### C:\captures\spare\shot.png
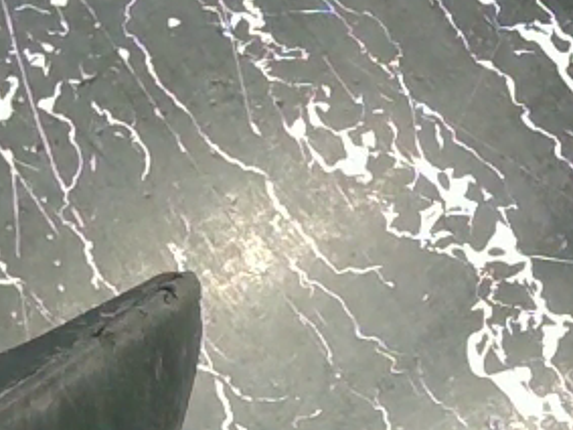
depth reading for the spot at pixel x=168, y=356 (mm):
143
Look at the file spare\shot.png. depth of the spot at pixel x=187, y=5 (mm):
420
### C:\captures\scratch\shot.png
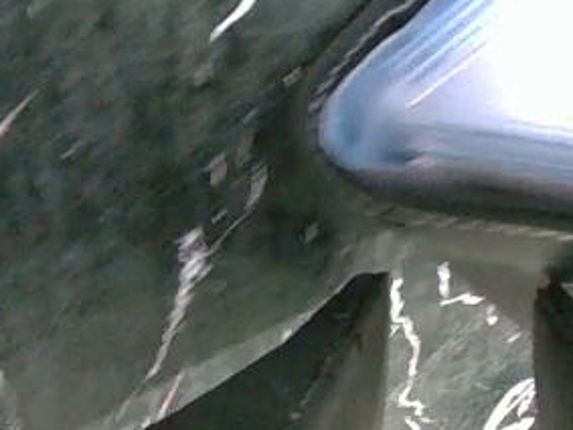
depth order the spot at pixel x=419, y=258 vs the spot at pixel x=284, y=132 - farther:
spot at pixel x=419, y=258
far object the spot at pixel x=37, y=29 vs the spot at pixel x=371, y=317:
spot at pixel x=371, y=317
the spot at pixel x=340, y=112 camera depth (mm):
118
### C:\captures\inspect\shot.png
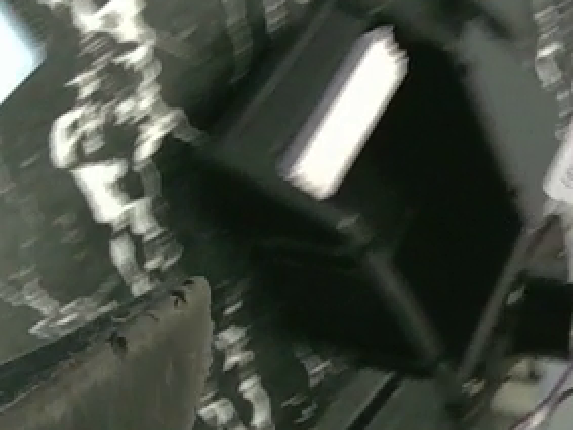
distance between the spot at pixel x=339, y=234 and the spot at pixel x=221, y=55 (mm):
103
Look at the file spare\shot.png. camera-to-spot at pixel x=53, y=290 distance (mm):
382
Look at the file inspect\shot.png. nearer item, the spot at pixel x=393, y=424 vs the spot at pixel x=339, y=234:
spot at pixel x=339, y=234
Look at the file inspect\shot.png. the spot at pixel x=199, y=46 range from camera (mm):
395
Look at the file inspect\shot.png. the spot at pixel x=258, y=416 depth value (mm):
448
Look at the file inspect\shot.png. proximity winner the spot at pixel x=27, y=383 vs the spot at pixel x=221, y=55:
spot at pixel x=27, y=383
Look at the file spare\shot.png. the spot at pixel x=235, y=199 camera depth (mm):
402
